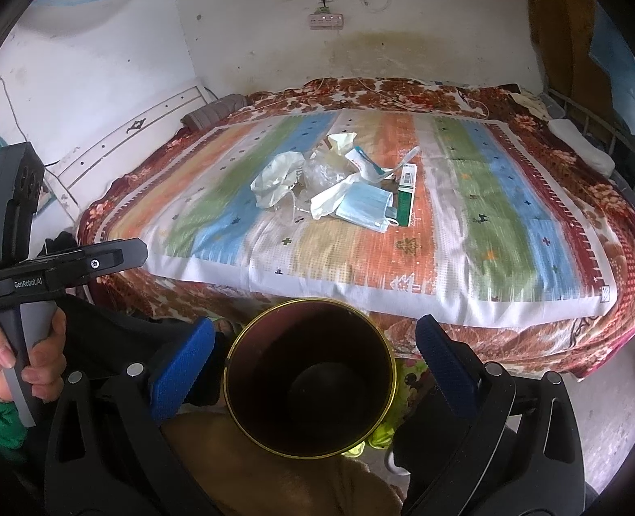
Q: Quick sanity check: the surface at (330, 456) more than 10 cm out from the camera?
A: Yes
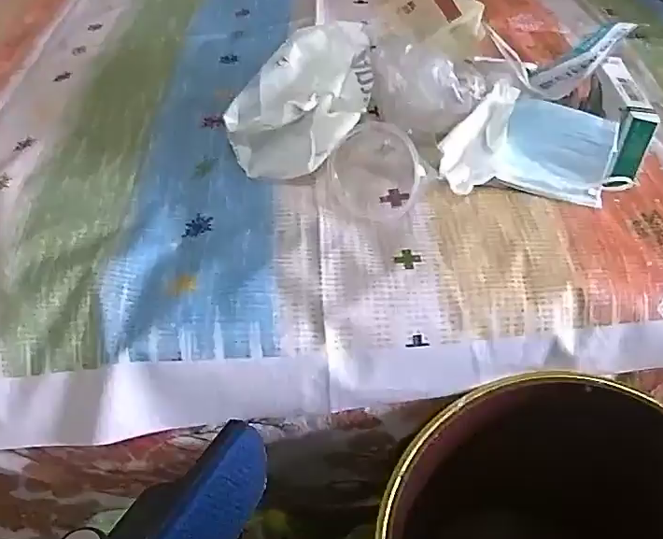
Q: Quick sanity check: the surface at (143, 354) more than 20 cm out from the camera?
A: Yes
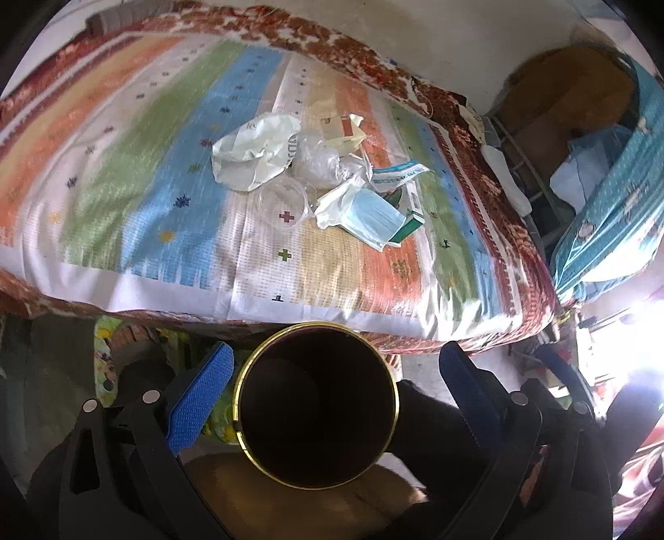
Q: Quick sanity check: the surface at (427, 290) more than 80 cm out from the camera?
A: No
